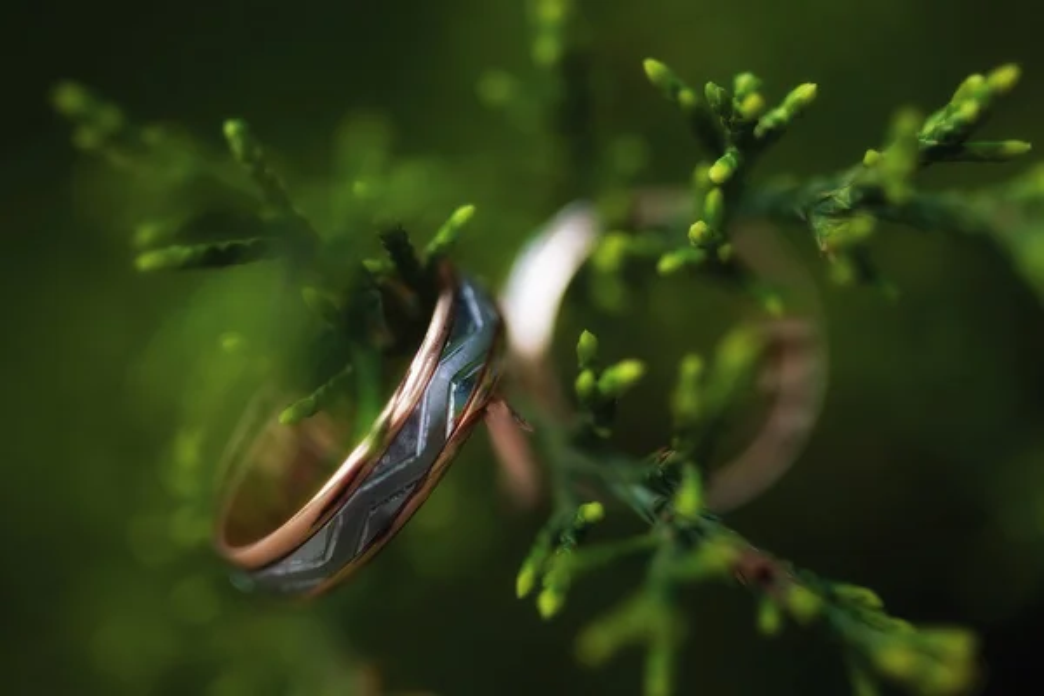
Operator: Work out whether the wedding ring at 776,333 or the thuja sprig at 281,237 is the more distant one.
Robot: The wedding ring.
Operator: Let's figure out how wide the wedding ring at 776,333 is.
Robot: 22 mm.
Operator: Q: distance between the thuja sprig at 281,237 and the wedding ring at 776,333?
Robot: 47 mm.
